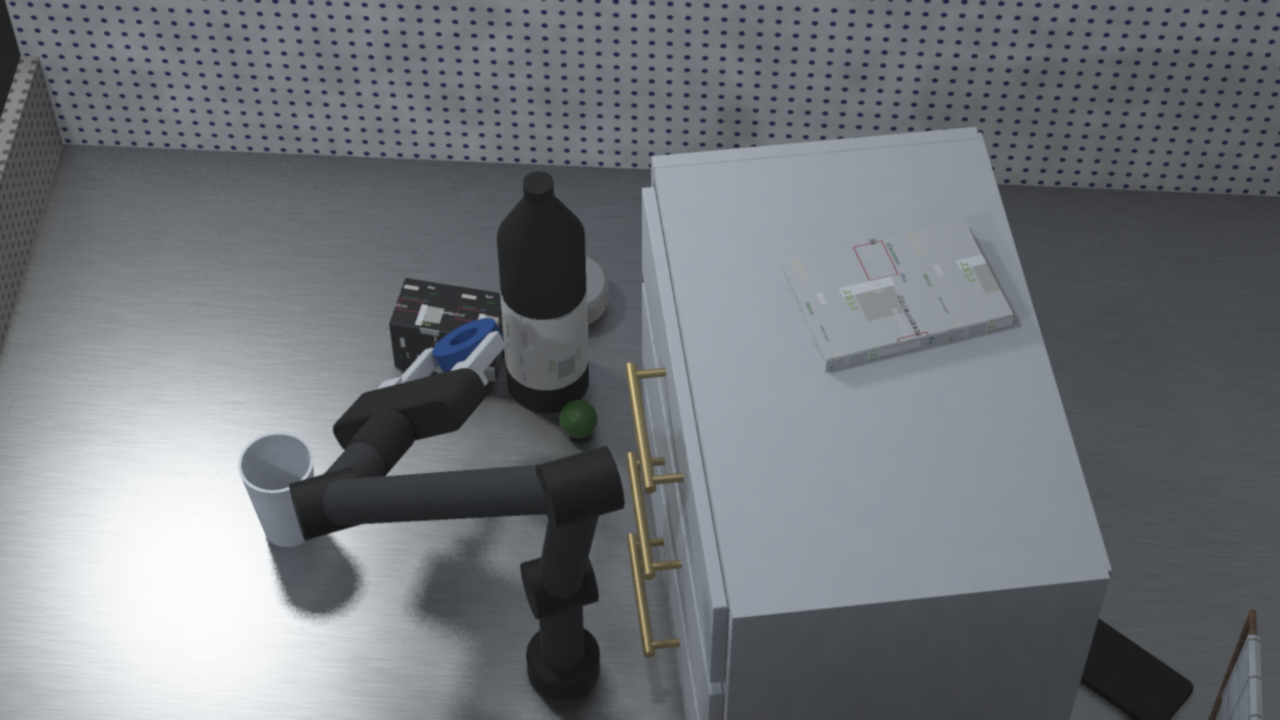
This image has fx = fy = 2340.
depth from camera for the phone at (x=1133, y=677)
In metres, please. Just the number.
2.26

depth from camera for the point at (x=565, y=611)
In metres, please. Just the number.
2.15

depth from camera for the bottle at (x=543, y=299)
In metres, please. Just the number.
2.33

